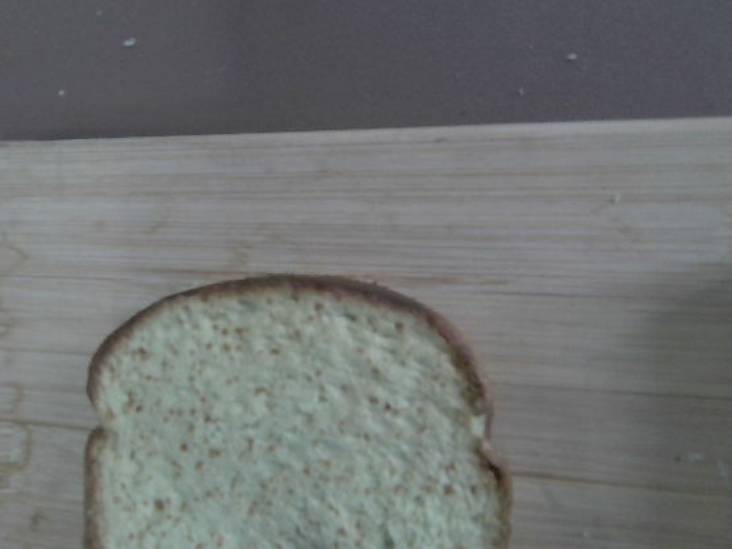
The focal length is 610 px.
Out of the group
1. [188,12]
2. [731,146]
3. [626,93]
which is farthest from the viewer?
[188,12]

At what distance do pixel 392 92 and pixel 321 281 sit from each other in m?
0.063

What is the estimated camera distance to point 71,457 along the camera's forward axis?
181 millimetres

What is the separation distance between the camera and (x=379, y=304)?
0.141m

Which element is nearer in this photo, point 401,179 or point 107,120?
point 401,179

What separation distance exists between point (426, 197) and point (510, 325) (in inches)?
1.50

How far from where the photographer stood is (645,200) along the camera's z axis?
0.144 metres

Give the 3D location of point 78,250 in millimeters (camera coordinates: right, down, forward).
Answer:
(-85, -7, 177)

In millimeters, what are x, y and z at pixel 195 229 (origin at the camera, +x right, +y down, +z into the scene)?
(-48, -13, 169)

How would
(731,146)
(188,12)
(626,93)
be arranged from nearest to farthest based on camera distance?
(731,146), (626,93), (188,12)

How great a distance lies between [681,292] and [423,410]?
66 millimetres

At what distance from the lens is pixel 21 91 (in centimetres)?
20.0

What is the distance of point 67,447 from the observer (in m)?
0.181

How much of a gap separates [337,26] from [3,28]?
0.117 metres

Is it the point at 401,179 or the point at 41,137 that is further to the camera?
the point at 41,137

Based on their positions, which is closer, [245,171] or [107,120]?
[245,171]

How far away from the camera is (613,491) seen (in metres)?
0.148

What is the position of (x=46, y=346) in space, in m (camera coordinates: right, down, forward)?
(-0.096, 0.022, 0.181)

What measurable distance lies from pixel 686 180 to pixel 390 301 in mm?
74

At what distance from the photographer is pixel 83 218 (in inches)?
6.94

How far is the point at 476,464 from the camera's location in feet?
0.458

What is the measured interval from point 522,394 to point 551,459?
0.056 feet

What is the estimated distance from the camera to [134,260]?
173 millimetres
